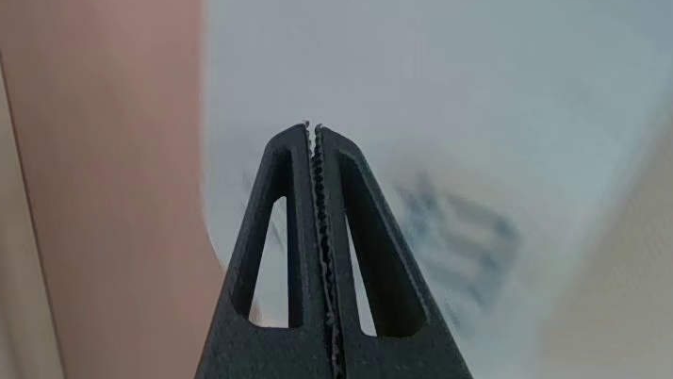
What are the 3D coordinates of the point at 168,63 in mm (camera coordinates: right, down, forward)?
(-99, -74, 345)

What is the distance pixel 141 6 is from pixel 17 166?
1.007 feet

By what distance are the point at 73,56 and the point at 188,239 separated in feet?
0.505

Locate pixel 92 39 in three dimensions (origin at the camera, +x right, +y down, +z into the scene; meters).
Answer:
(-0.161, -0.099, 0.381)

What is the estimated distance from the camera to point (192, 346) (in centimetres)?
47.4

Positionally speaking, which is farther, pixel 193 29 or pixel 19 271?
pixel 19 271

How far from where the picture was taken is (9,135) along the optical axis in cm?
53.3

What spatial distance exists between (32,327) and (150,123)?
15.05 inches

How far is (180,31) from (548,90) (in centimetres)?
23.0

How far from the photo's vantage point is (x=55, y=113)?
46.1 cm

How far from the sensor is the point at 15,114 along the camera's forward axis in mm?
516

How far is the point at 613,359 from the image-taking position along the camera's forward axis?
0.638 feet

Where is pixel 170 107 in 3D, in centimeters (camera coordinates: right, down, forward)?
(-10.2, -5.1, 36.2)

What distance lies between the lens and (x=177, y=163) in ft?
1.250

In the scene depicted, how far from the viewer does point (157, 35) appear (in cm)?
33.8

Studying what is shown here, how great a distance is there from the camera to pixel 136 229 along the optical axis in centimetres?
45.3

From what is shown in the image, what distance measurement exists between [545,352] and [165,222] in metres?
0.286

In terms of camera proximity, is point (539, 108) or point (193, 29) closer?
point (539, 108)

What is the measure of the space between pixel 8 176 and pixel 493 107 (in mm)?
520

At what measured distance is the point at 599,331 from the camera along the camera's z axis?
0.193m

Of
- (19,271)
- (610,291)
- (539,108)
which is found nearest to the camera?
(539,108)

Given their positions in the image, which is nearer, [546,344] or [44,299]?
[546,344]

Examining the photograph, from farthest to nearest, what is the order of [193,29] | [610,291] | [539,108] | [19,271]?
[19,271] → [193,29] → [610,291] → [539,108]
